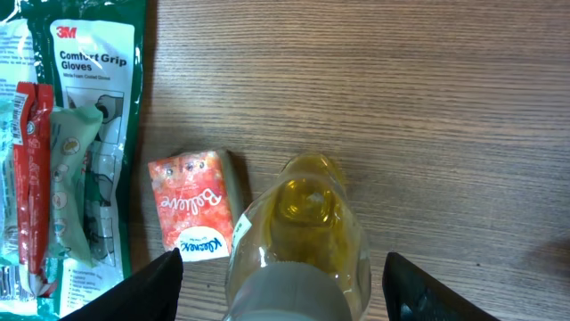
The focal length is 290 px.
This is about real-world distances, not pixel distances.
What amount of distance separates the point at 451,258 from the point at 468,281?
0.021 meters

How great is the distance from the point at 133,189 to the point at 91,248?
0.172 ft

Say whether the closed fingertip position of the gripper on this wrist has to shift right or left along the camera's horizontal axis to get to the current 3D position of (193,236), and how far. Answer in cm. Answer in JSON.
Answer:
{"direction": "left", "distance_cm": 6.0}

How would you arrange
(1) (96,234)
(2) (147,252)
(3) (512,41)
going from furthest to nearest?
(2) (147,252) → (1) (96,234) → (3) (512,41)

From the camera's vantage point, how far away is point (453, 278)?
203mm

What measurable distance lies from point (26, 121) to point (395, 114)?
0.236 metres

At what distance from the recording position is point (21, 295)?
237mm

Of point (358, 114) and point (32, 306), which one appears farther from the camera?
point (32, 306)

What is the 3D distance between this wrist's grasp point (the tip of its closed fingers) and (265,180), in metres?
0.122

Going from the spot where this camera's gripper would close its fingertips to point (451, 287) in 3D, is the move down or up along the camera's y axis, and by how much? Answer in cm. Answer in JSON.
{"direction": "down", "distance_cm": 5.6}

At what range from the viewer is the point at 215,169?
0.629 ft

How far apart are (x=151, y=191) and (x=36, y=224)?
0.073m

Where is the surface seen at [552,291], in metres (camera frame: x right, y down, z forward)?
(0.184, 0.089, 0.195)

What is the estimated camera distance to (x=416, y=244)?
8.04 inches

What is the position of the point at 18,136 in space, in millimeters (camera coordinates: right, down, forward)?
(-167, -15, 181)

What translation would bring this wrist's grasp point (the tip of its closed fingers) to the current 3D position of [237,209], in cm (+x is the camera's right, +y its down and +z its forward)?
(-3.1, 0.0, 11.0)

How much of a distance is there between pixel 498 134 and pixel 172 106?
22.9 centimetres

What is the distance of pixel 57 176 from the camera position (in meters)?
0.189

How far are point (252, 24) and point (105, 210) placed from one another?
6.82 inches

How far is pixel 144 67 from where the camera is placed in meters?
0.218

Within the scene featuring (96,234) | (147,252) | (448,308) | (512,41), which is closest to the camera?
(448,308)

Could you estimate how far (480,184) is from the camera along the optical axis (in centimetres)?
19.4

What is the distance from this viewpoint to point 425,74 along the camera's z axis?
191 mm

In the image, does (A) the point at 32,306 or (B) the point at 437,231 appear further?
(A) the point at 32,306

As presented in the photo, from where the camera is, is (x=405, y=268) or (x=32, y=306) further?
(x=32, y=306)

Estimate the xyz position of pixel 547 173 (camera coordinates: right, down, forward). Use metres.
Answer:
(0.174, 0.009, 0.187)

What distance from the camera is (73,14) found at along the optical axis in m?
0.202
